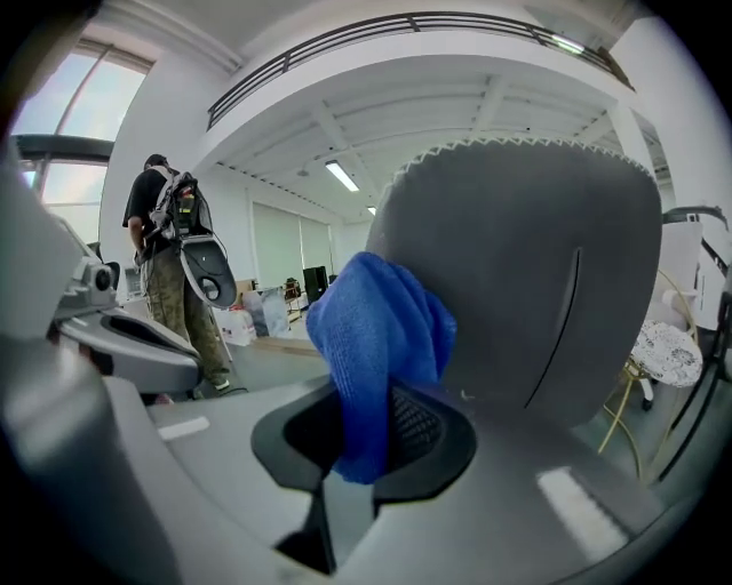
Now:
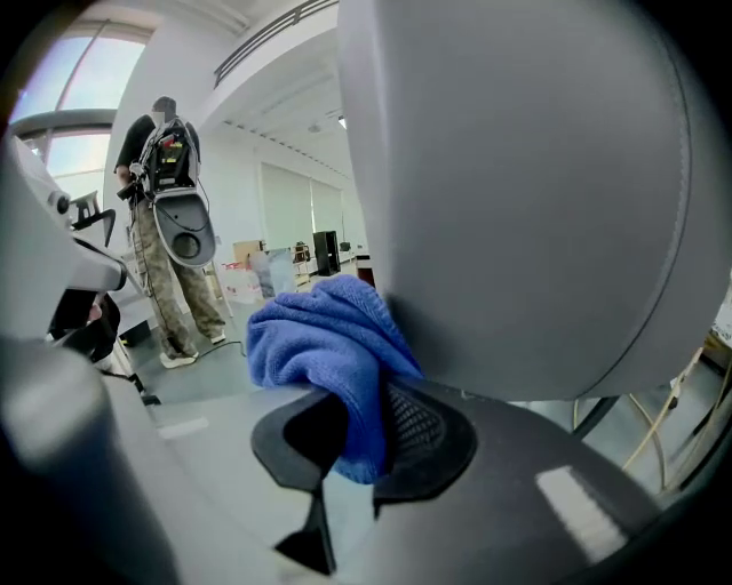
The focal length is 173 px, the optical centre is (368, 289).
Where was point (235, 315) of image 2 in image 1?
[233, 359]
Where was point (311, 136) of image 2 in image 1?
[300, 177]
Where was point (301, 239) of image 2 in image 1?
[291, 275]
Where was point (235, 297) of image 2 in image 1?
[231, 339]
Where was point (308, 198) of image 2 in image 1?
[297, 235]
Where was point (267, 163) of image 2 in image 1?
[258, 203]
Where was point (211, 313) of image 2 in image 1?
[217, 362]
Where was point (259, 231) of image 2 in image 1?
[251, 270]
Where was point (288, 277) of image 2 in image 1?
[281, 314]
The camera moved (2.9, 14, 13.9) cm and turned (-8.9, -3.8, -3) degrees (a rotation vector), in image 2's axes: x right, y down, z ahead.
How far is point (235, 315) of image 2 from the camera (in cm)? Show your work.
Same point in image 1: (233, 359)
Lens distortion: too large to triangulate
Depth by eye ≈ 141.5 cm
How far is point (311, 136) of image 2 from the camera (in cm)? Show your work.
Same point in image 1: (300, 177)
Lens distortion: too large to triangulate
Depth by eye ≈ 257.2 cm
